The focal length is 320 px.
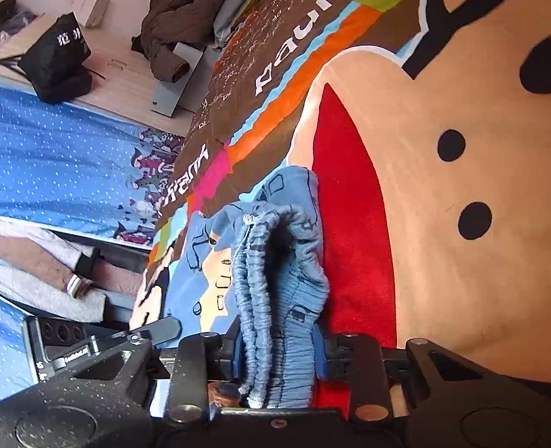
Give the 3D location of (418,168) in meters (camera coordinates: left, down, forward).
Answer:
(-0.063, -0.025, 0.129)

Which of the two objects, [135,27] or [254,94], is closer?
[254,94]

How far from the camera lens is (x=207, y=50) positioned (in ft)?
4.26

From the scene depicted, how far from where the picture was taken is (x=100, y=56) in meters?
1.45

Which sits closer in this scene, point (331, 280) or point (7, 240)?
point (331, 280)

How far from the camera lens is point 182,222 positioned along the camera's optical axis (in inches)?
22.40

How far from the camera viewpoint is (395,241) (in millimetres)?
128

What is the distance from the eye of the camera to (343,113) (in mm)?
200

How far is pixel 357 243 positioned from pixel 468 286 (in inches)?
2.48

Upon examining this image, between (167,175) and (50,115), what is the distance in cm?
63.5

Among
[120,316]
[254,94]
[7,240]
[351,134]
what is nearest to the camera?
[351,134]

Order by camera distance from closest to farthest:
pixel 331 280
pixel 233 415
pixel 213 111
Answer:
1. pixel 233 415
2. pixel 331 280
3. pixel 213 111

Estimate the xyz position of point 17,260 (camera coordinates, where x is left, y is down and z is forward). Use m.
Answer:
(0.880, 0.107, 0.815)

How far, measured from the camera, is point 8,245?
80.3 centimetres

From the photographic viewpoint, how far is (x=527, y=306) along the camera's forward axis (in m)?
0.07

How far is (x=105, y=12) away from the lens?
4.845 feet

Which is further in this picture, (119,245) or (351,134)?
(119,245)

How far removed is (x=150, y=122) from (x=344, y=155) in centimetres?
153.1

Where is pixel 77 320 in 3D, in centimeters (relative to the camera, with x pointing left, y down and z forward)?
(68.9, 32.0, 91.1)

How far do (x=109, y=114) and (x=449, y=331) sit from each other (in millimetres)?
1657

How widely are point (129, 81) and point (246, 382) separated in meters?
1.83

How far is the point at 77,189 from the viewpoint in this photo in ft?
3.50

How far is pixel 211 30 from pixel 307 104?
51.06 inches
